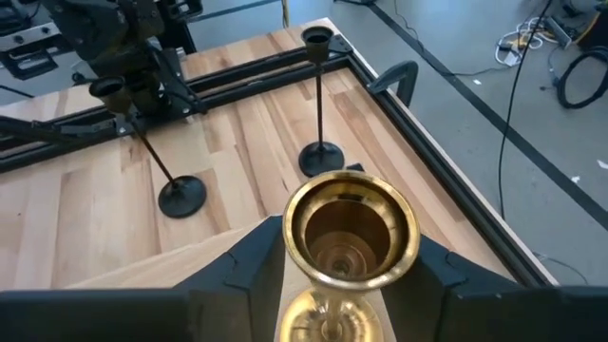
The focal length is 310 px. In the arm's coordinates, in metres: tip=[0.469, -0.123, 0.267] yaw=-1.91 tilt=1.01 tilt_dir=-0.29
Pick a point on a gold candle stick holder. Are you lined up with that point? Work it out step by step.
Gold candle stick holder: at (349, 233)
Spot straight below the gripper: (332, 224)
Error right in the picture ~ 0.004 m
Error up in the picture ~ -0.011 m
Picture right, in the arm's axes = (cos(yaw), sin(yaw)) = (cos(-1.91), sin(-1.91)) = (-0.333, -0.943)
Picture up, in the arm's axes = (-sin(yaw), cos(yaw)) = (0.943, -0.333)
Move = error right * picture right + error up * picture up = 0.004 * (-0.333, -0.943) + (-0.011) * (0.943, -0.333) = (-0.012, 0.000) m
Target = tip + move = (0.469, -0.123) + (-0.012, 0.000) = (0.457, -0.123) m
Length of the move = sqrt((-0.012)**2 + 0.000**2) = 0.012 m
Lined up (within 0.02 m)? 0.012 < 0.02, so yes
